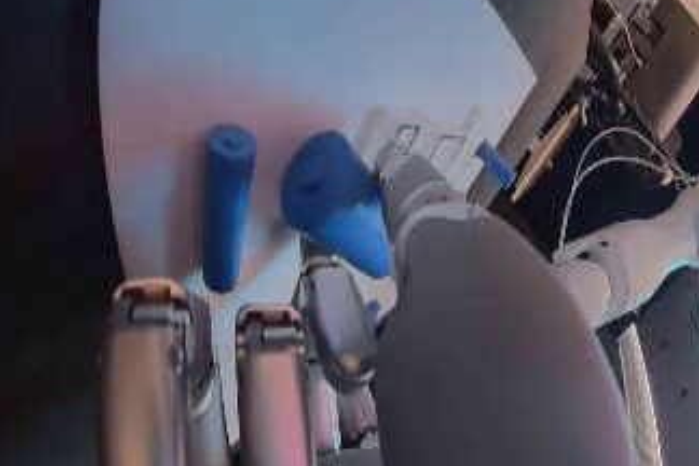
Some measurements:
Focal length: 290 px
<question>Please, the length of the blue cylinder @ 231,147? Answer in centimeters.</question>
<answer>5 cm</answer>
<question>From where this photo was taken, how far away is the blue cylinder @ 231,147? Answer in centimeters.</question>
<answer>7 cm</answer>
